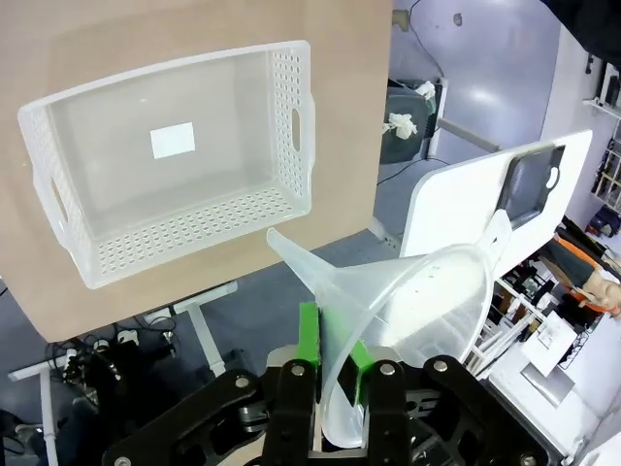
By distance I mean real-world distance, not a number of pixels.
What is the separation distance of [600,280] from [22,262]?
3786 millimetres

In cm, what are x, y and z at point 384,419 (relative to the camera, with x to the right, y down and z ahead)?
(1.9, 4.7, 8.2)

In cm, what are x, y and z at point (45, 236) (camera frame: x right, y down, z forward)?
(-32.2, -0.3, 33.6)

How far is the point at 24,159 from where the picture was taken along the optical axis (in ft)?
0.923

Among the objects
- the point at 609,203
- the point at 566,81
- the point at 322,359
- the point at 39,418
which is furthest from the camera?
the point at 609,203

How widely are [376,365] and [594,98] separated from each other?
5.030 metres

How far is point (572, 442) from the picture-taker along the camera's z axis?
3.222 meters

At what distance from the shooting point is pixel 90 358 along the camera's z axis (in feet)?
4.856

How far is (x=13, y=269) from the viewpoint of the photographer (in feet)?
1.065

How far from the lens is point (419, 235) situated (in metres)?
0.770

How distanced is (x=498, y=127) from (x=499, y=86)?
0.330 m

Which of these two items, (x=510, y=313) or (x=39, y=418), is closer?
(x=39, y=418)

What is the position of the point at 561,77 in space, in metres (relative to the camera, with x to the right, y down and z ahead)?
(2.350, -1.527, 2.459)

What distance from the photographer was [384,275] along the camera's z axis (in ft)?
0.411

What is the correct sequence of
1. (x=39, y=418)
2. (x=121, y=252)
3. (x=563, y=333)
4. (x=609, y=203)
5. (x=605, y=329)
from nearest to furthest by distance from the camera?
(x=121, y=252)
(x=39, y=418)
(x=563, y=333)
(x=605, y=329)
(x=609, y=203)

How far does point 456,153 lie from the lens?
210.4 cm

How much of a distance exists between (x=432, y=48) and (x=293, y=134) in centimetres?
158.5

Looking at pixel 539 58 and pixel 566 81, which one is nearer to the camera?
pixel 539 58

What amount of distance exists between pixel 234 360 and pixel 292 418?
2.160m

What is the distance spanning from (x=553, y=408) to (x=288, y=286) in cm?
442.6

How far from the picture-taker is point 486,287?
6.00 inches

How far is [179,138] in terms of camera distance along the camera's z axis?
0.377 meters

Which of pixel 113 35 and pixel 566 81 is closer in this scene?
pixel 113 35
